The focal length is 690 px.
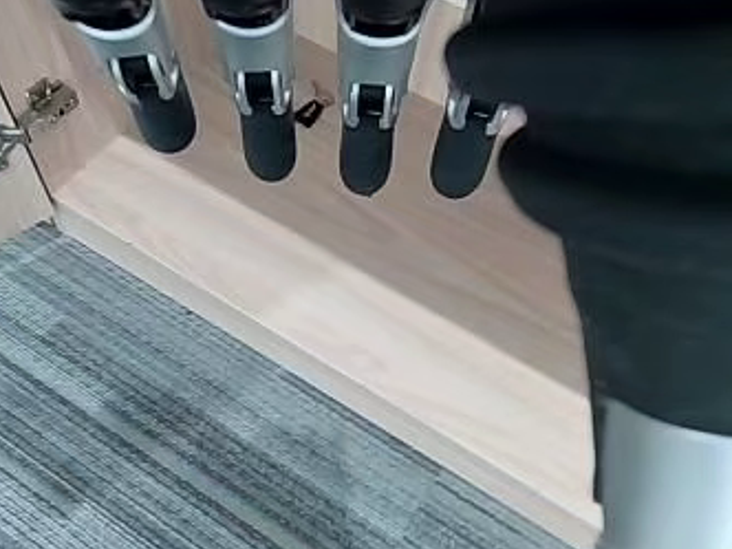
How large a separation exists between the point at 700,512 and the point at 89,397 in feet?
1.957

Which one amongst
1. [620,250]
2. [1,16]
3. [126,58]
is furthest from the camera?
[1,16]

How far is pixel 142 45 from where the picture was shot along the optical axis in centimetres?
13.9

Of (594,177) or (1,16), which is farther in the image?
(1,16)

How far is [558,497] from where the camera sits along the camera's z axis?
1.746 ft

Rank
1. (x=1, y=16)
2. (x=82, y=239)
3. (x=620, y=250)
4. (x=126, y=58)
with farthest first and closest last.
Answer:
(x=82, y=239)
(x=1, y=16)
(x=126, y=58)
(x=620, y=250)

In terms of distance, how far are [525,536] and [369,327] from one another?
22.0 centimetres

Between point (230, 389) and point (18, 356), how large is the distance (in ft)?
0.640

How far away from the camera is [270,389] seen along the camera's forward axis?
24.07 inches

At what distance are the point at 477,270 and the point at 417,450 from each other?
168 mm

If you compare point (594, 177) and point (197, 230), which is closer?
point (594, 177)

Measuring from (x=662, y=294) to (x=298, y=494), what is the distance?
0.549 m

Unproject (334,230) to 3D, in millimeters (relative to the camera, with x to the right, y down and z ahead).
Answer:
(-30, -39, 631)

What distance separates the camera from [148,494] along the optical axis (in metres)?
0.553

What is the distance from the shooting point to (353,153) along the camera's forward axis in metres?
0.190

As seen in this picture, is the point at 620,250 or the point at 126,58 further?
the point at 126,58

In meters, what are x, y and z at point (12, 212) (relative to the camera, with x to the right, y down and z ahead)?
(-0.335, -0.058, 0.637)

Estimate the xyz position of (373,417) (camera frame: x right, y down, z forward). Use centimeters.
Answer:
(0.6, 12.6, 59.4)

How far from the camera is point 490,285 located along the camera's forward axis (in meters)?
0.611

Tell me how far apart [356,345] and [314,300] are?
5.5cm

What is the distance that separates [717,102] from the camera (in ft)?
0.164

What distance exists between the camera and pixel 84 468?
557 mm

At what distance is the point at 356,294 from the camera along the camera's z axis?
603mm
